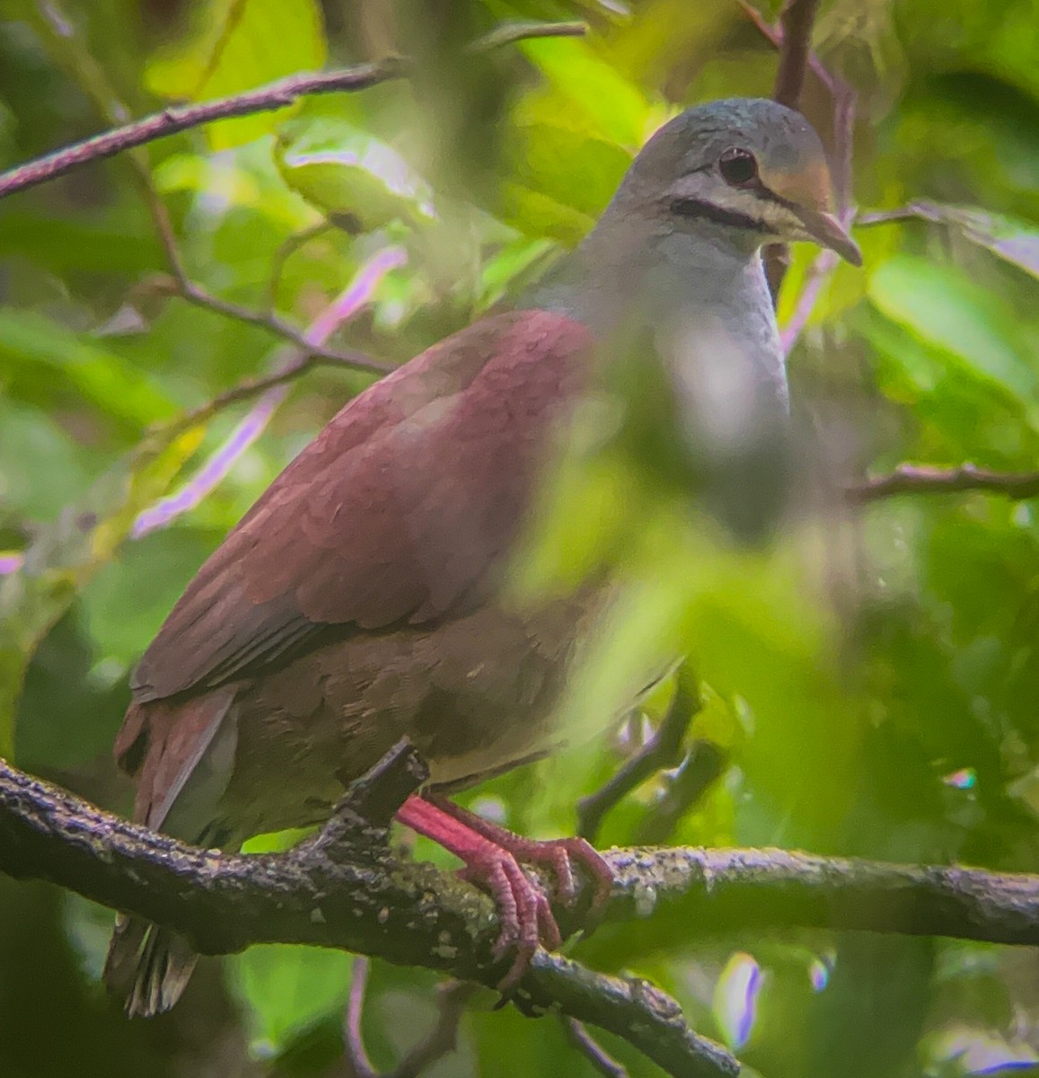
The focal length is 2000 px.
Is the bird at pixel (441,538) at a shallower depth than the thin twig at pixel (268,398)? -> yep
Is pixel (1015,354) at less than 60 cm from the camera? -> yep
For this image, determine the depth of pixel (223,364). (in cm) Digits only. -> 49.4
